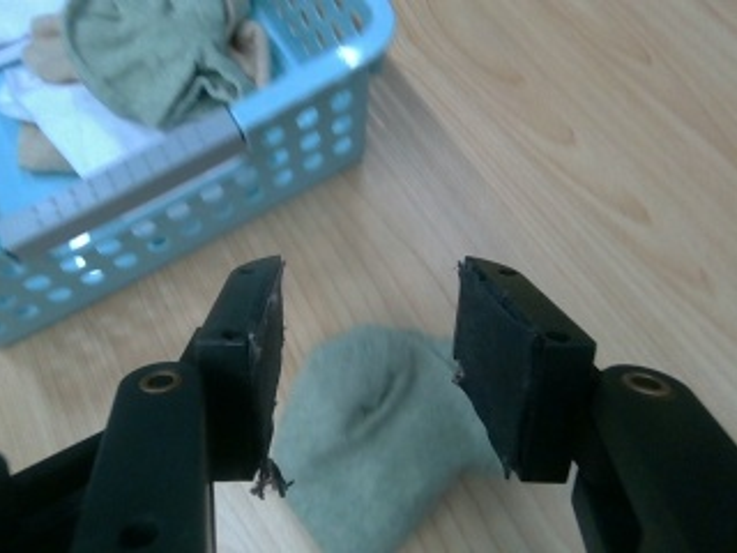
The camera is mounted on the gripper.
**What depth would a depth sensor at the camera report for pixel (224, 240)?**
approx. 9.0 inches

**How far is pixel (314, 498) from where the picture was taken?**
approx. 6.9 inches

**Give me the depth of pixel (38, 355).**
approx. 8.1 inches

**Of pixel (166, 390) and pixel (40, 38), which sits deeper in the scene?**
pixel (40, 38)

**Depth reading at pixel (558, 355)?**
approx. 2.9 inches

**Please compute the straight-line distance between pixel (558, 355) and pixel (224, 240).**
approx. 7.2 inches

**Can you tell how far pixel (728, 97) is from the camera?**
approx. 10.3 inches

